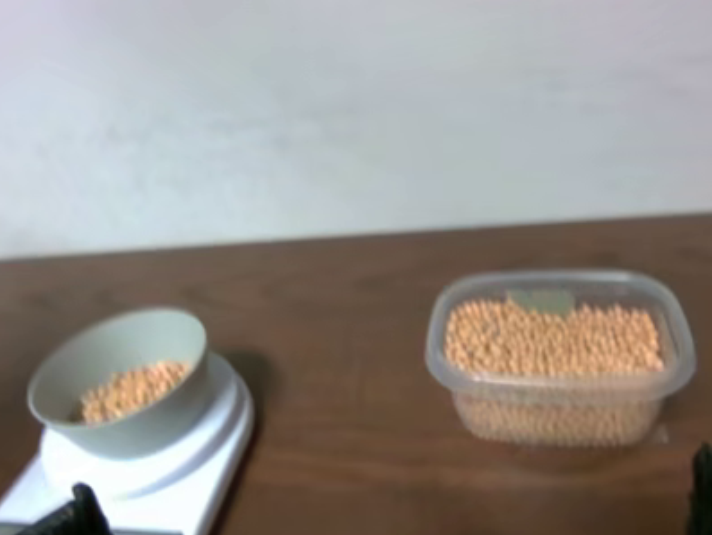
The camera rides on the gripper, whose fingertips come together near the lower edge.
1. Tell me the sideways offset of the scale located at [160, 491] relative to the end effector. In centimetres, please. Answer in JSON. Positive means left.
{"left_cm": 14.5}
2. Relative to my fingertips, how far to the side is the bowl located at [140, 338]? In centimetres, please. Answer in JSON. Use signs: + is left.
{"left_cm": 18.6}
